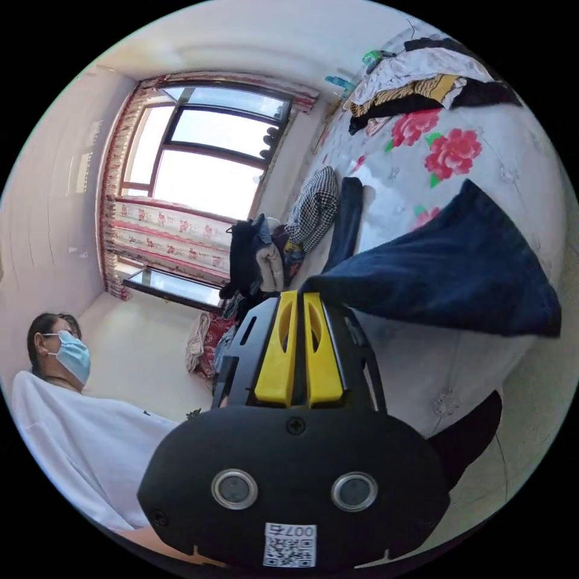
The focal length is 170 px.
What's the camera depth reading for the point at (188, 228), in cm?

166 cm

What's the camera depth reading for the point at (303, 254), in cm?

75 cm

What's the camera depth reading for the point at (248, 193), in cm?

179 cm

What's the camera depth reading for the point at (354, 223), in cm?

40 cm

